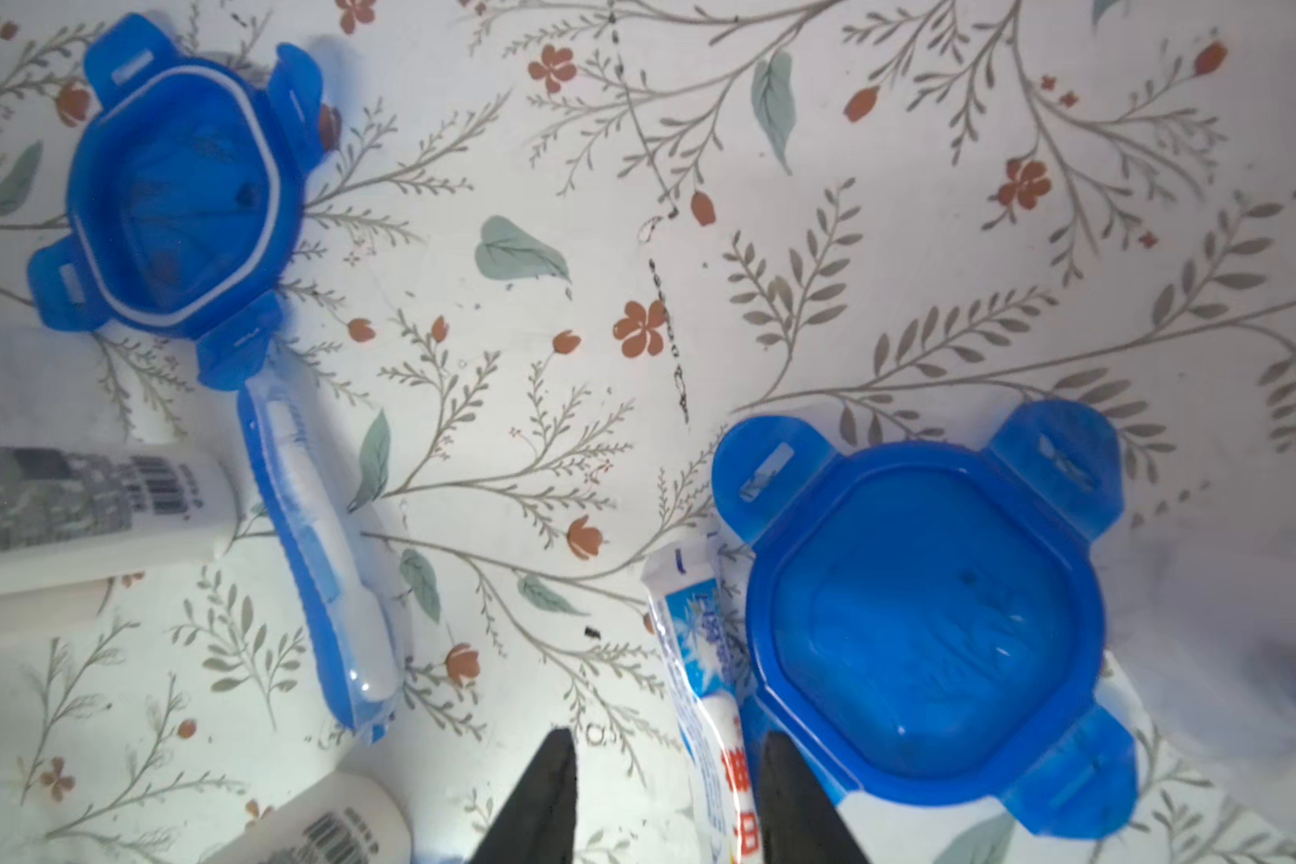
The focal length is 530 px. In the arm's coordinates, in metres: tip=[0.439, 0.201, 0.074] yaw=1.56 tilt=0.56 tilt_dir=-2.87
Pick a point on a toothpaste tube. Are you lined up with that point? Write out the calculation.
Toothpaste tube: at (681, 579)
Where the gripper would land: (696, 692)
Offset right in the picture: about -0.004 m
Offset up in the picture: about 0.026 m
Picture right, in the arm's axes = (cos(yaw), sin(yaw)) = (cos(1.56), sin(1.56)) = (0.011, 1.000)
Picture up, in the arm's axes = (-sin(yaw), cos(yaw)) = (-1.000, 0.011)
Move = offset right * picture right + offset up * picture up = -0.004 * (0.011, 1.000) + 0.026 * (-1.000, 0.011) = (-0.026, -0.004) m
Goal = tip + move = (0.439, 0.201) + (-0.026, -0.004) = (0.413, 0.197) m
Length of the move = sqrt((-0.026)^2 + (-0.004)^2) = 0.026 m
Lined up (within 0.02 m)? 0.026 >= 0.02, so no
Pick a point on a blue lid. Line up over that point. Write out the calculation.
Blue lid: at (922, 592)
Where the gripper would land: (696, 692)
Offset right in the picture: about 0.059 m
Offset up in the picture: about 0.023 m
Picture right, in the arm's axes = (cos(yaw), sin(yaw)) = (cos(1.56), sin(1.56)) = (0.011, 1.000)
Picture up, in the arm's axes = (-sin(yaw), cos(yaw)) = (-1.000, 0.011)
Move = offset right * picture right + offset up * picture up = 0.059 * (0.011, 1.000) + 0.023 * (-1.000, 0.011) = (-0.022, 0.059) m
Goal = tip + move = (0.439, 0.201) + (-0.022, 0.059) = (0.417, 0.260) m
Length of the move = sqrt((-0.022)^2 + 0.059^2) = 0.063 m
Lined up before the move (within 0.02 m)? 0.063 >= 0.02, so no
